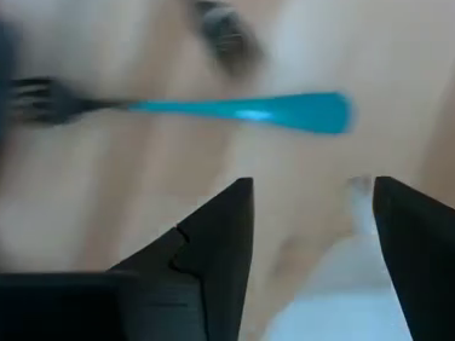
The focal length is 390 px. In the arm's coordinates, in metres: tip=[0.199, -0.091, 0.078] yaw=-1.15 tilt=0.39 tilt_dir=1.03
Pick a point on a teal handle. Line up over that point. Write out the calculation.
Teal handle: pixel (316, 113)
Going straight down, the gripper lands at: (341, 160)
Offset right in the picture: about -0.013 m
Offset up in the picture: about 0.023 m
Picture right, in the arm's axes = (cos(yaw), sin(yaw)) = (cos(-1.15), sin(-1.15)) = (0.408, -0.913)
Picture up, in the arm's axes = (-sin(yaw), cos(yaw)) = (0.913, 0.408)
Move = offset right * picture right + offset up * picture up = -0.013 * (0.408, -0.913) + 0.023 * (0.913, 0.408) = (0.016, 0.021) m
Target = tip + move = (0.199, -0.091) + (0.016, 0.021) = (0.215, -0.070) m
Distance to move = sqrt(0.016^2 + 0.021^2) = 0.026 m
Lined up before the move (within 0.02 m)? 0.026 >= 0.02, so no
